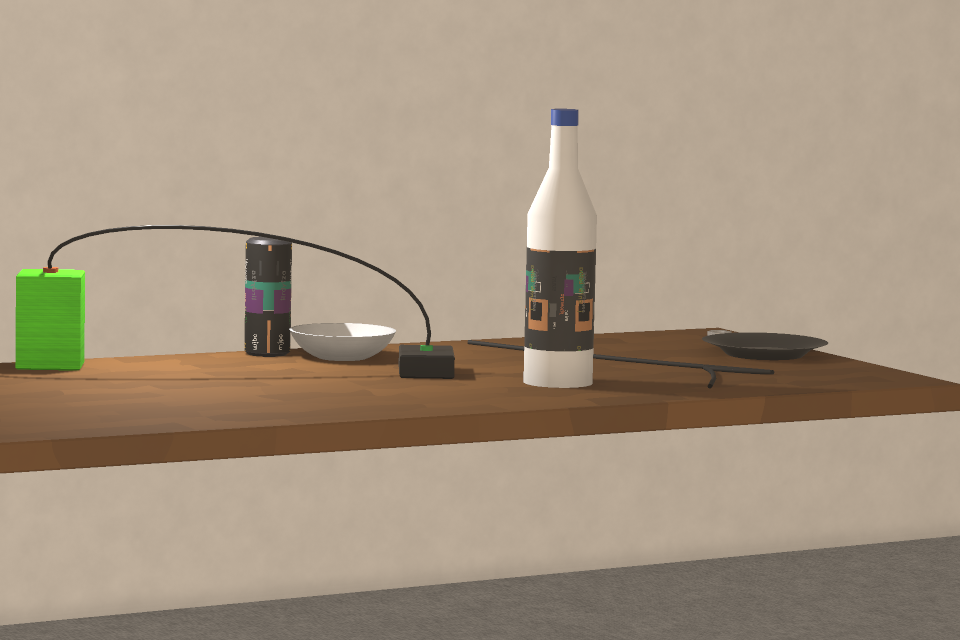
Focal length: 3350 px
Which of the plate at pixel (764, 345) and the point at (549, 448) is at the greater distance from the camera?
The point at (549, 448), by depth.
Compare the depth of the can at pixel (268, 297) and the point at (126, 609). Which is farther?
Probably the point at (126, 609).
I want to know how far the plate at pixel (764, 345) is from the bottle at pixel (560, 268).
It comes to 0.45 meters.
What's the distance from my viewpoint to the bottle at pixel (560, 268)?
It's roughly 3.63 meters from the lens.
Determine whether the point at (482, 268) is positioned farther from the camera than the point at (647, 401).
Yes.
